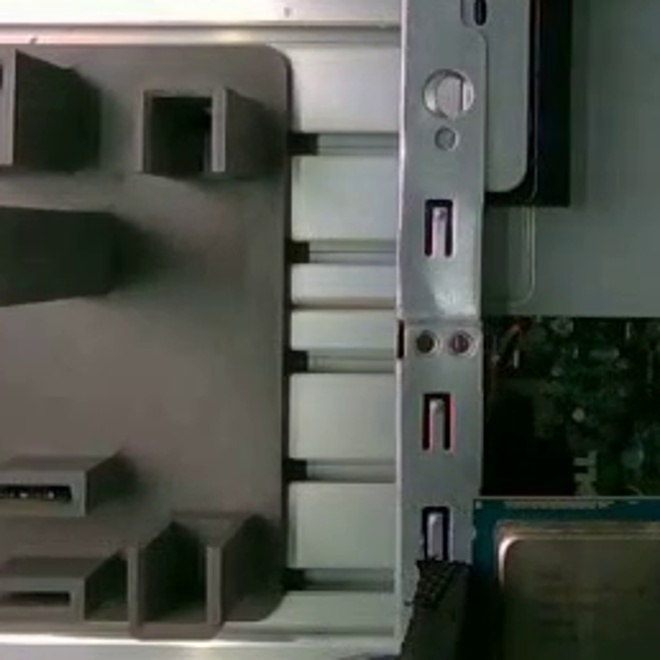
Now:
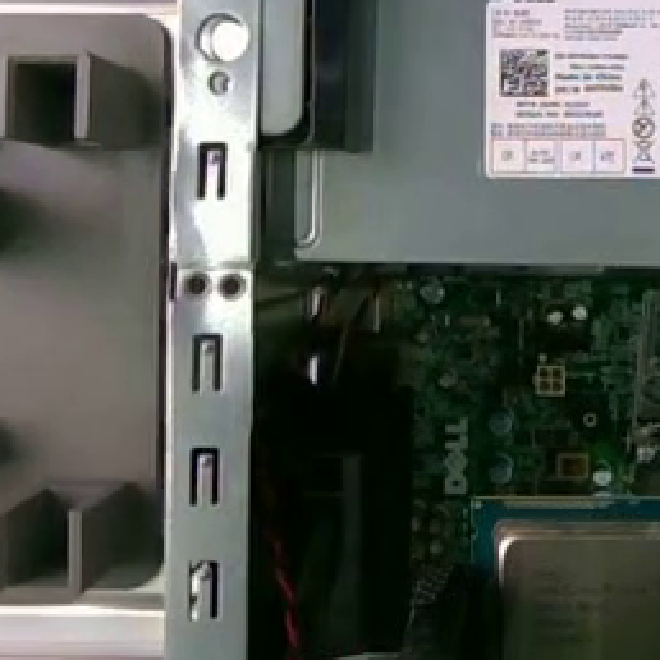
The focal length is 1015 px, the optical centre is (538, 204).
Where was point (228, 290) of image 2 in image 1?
[457, 348]
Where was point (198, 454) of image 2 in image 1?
[428, 512]
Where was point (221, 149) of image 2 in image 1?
[447, 206]
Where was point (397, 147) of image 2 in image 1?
[611, 201]
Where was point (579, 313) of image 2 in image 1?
out of view
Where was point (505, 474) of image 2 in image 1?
hidden
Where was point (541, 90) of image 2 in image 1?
out of view
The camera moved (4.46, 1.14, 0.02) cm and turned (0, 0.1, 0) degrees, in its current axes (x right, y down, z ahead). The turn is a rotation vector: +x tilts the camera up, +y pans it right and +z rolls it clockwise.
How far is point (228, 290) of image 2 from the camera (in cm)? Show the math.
Match in image 1: (457, 348)
Lens distortion: small
Corrected for the turn = (457, 348) rotated by (0, -0.1, 0) degrees = (455, 348)
Parallax in x = 455 − 228 = 227 px
Pixels from centre = 455 − 538 = -83 px
Depth = (focal length × move right − pixels from centre × move ahead) / parallax = (1015 × 4.46 − (-83) × 0.02) / 227 = (4526.9 − (-1.66)) / 227 = 4528.56 / 227 = 19.9 cm
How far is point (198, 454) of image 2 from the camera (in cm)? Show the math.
Match in image 1: (428, 512)
Lens distortion: small
Corrected for the turn = (428, 512) rotated by (0, -0.1, 0) degrees = (426, 512)
Parallax in x = 426 − 198 = 228 px
Pixels from centre = 426 − 538 = -112 px
Depth = (focal length × move right − pixels from centre × move ahead) / parallax = (1015 × 4.46 − (-112) × 0.02) / 228 = (4526.9 − (-2.24)) / 228 = 4529.14 / 228 = 19.9 cm
